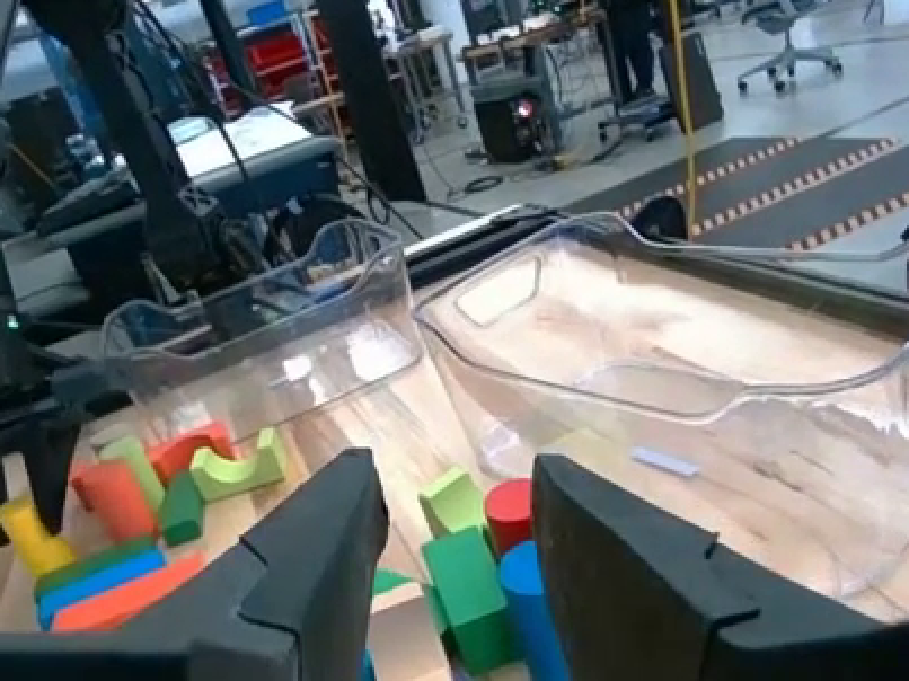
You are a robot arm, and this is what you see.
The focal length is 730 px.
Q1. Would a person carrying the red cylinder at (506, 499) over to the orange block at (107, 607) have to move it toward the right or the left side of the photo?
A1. Left

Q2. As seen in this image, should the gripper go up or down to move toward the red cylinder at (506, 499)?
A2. Down

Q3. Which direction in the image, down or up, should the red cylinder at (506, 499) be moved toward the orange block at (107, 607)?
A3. Down

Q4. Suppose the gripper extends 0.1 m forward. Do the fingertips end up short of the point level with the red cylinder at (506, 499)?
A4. Yes

